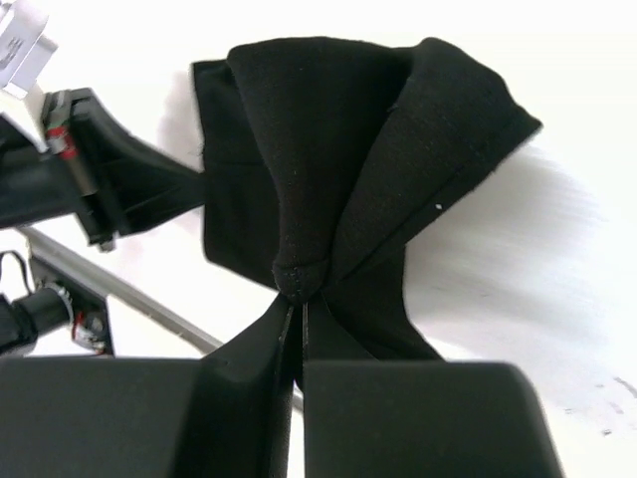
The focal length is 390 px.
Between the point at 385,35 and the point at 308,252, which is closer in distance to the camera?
the point at 308,252

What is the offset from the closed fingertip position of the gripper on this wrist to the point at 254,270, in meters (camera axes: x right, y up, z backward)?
(-0.048, -0.005, -0.178)

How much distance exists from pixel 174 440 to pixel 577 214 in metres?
0.232

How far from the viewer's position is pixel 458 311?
0.261 metres

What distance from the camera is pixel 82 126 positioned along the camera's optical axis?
0.241 meters

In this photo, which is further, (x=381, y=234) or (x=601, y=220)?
(x=601, y=220)

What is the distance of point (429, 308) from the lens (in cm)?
27.1

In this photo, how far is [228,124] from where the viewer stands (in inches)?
11.46

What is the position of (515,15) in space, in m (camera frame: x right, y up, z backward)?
(0.097, 0.113, -0.190)

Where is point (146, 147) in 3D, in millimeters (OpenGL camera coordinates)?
(-131, 74, -294)

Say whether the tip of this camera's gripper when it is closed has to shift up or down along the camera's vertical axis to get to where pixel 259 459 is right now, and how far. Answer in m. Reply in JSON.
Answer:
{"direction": "down", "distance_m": 0.018}

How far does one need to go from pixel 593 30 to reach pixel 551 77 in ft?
0.076

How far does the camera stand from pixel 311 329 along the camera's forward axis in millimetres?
96

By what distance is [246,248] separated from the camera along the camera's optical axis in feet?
1.060

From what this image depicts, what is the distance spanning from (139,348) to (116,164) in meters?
0.318

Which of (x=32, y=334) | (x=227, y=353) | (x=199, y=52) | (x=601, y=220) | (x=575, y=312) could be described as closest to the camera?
(x=227, y=353)

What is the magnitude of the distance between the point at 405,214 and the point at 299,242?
3.6 centimetres

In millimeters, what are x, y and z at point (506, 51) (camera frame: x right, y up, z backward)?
(96, 99, -197)

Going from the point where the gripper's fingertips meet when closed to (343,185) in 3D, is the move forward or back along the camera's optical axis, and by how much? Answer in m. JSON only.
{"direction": "back", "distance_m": 0.020}

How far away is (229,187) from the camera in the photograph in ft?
1.024

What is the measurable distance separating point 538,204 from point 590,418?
0.460 feet

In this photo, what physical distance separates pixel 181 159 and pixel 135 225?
8.2 centimetres

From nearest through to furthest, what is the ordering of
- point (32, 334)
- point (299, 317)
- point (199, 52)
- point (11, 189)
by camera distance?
1. point (299, 317)
2. point (11, 189)
3. point (199, 52)
4. point (32, 334)

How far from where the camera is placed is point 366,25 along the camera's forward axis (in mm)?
227

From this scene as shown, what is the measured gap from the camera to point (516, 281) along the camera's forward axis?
23.4 cm

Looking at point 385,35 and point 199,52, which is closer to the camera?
point 385,35

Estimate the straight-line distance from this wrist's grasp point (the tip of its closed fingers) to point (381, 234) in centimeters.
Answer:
4.1
